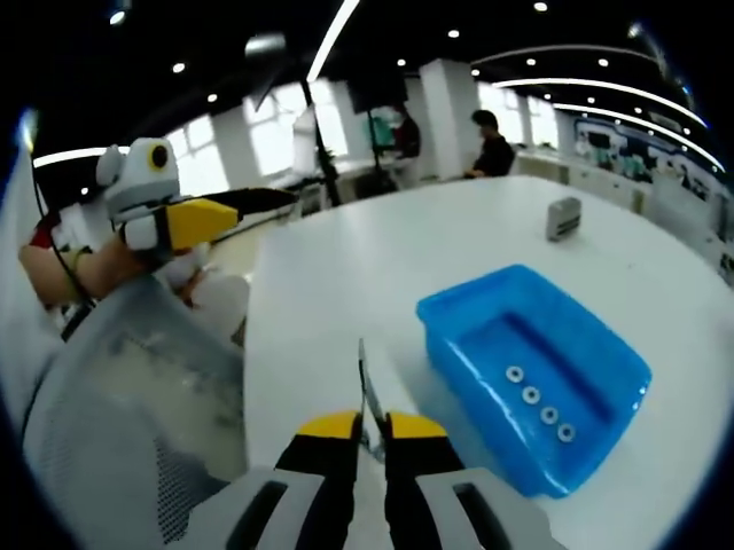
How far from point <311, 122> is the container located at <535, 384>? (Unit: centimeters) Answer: 82.7
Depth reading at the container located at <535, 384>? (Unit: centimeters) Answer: 15.2
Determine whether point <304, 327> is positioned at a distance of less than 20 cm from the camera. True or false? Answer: false
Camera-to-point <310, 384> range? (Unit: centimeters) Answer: 20.1
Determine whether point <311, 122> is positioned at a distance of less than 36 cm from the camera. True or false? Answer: false
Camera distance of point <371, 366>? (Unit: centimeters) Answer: 20.9
